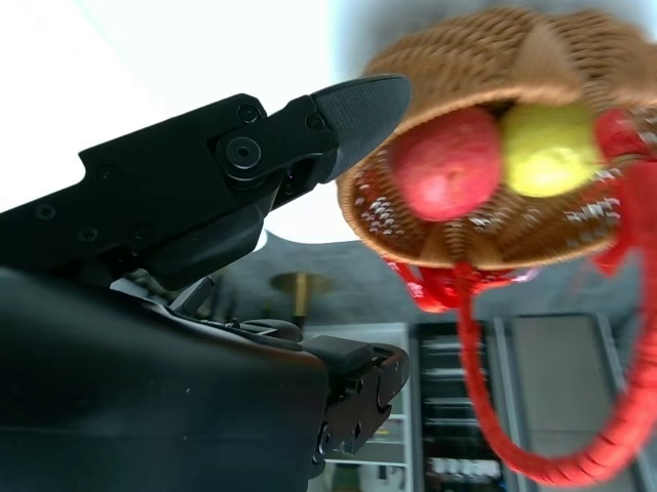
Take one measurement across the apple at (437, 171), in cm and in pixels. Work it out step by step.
True size: about 5.8 cm
Endpoints: (399, 189), (499, 144)
Size in the image = sqrt((499 - 399)^2 + (189 - 144)^2) = 110 px
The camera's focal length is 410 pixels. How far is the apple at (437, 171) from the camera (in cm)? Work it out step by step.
Distance from the camera = focal length * true size / size in the image = 410 * 5.8 / 110 = 21.6 cm
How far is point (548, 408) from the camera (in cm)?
265.4
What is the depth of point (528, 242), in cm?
27.7
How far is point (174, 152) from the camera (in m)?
0.077
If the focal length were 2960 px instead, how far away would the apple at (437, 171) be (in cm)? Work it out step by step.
Distance from the camera = focal length * true size / size in the image = 2960 * 5.8 / 110 = 156.1 cm
